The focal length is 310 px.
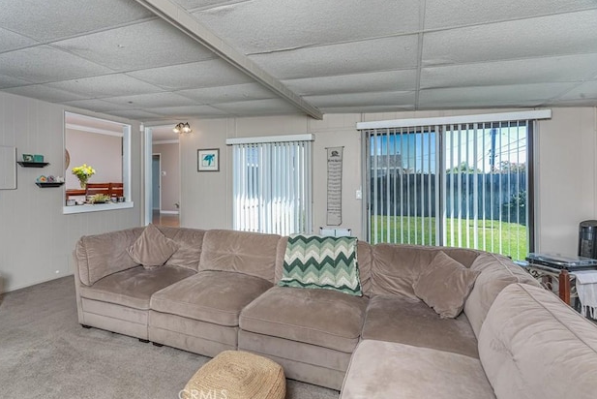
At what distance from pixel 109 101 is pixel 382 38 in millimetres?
3626

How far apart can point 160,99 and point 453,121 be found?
3.77 m

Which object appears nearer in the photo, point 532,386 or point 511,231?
point 532,386

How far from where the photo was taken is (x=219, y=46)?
7.24 ft

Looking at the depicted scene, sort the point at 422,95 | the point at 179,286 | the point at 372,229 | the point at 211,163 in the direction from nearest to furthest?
the point at 179,286 → the point at 422,95 → the point at 372,229 → the point at 211,163

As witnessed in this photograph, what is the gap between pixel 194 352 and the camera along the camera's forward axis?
2.38 metres

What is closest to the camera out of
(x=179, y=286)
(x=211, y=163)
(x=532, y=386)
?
(x=532, y=386)

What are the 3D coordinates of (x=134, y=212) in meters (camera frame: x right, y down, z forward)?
(-2.95, 0.24, 5.53)

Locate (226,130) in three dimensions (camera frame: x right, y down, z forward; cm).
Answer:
(-122, -118, 521)

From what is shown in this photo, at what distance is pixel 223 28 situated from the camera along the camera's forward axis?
6.76ft

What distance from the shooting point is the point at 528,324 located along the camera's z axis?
4.22ft

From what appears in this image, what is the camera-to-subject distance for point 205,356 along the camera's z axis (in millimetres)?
2367

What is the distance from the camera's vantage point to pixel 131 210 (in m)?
5.45

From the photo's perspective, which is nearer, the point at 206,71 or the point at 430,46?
the point at 430,46

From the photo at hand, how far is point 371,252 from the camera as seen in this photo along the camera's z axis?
2.61 meters

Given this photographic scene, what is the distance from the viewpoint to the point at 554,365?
104 cm

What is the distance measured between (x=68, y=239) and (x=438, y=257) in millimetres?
4891

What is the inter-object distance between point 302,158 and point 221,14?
2960mm

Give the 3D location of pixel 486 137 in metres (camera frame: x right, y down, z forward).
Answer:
(2.37, -0.79, 3.90)

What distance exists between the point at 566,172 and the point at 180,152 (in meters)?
5.67

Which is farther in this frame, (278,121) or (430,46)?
(278,121)

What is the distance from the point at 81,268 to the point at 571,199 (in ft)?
17.6

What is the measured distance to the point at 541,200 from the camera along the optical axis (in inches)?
149
